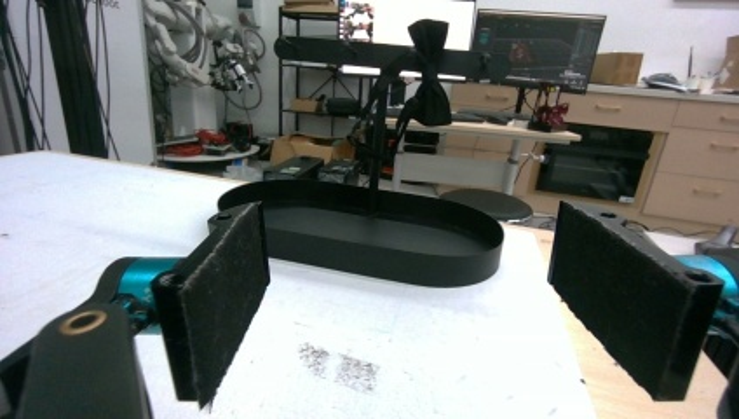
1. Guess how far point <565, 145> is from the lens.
about 94.7 inches
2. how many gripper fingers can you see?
there are two gripper fingers.
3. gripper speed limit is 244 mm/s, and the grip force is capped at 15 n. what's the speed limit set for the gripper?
244 mm/s
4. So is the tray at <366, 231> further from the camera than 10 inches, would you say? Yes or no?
yes
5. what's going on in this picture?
a robot gripper with two black fingers is open in front of a black stand with a tray base and a dark bow hanging from its bar, on a white table in a lab-like room.
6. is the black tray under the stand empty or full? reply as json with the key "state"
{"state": "empty"}
